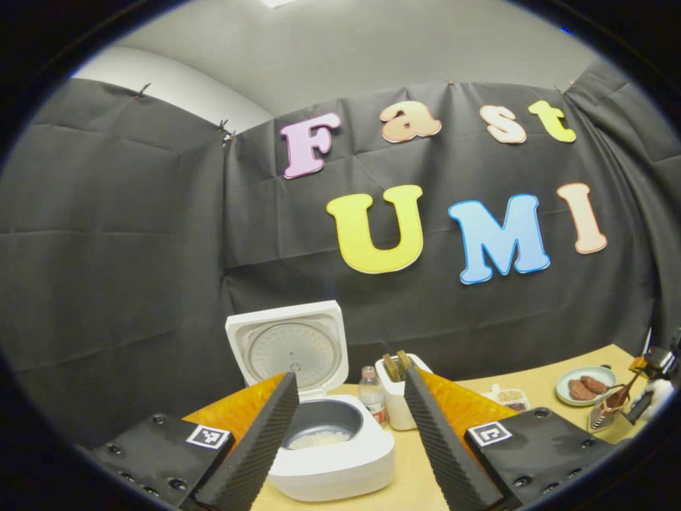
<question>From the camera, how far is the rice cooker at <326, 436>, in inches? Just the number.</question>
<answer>17.8</answer>
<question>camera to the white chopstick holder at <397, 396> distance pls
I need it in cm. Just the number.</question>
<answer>49.2</answer>
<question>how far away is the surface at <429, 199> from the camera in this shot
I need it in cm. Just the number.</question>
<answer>83.6</answer>
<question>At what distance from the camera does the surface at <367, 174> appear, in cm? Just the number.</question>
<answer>92.1</answer>
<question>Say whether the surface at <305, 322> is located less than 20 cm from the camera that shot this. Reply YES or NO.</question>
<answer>NO</answer>
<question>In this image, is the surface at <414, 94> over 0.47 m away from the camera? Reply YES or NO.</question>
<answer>YES</answer>
